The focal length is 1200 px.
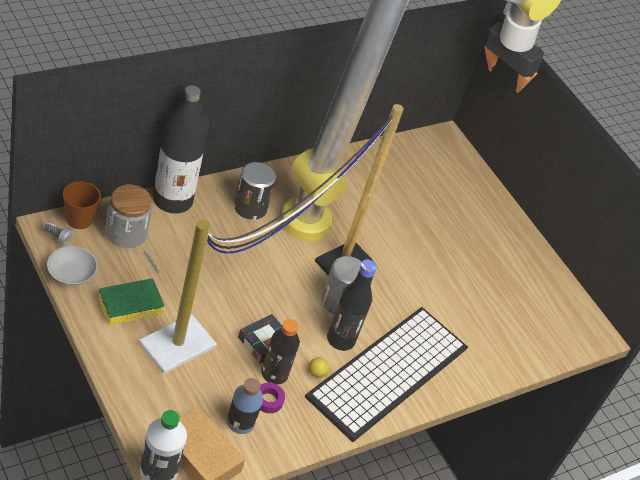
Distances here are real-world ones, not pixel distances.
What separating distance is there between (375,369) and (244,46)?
0.695 meters

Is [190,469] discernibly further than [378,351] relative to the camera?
No

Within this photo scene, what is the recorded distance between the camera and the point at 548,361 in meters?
2.499

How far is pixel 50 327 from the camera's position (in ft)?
9.153

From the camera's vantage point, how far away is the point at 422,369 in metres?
2.390

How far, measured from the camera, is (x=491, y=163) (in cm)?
285.5

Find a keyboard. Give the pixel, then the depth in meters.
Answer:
(385, 374), 2.366 meters

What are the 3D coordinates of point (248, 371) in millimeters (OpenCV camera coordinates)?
(-138, 255, 2316)

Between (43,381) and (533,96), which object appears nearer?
(533,96)

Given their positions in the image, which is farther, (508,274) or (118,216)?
(508,274)

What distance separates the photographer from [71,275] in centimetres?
237.3

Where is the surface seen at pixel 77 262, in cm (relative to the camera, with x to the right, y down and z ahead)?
(-48.6, 4.5, 239.7)

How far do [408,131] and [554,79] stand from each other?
0.425 metres

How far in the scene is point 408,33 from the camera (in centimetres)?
261.4

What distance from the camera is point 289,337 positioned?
2.221m

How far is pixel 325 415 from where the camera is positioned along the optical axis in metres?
2.280

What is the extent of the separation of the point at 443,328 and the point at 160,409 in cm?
62.2

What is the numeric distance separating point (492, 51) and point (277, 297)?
70.4 centimetres
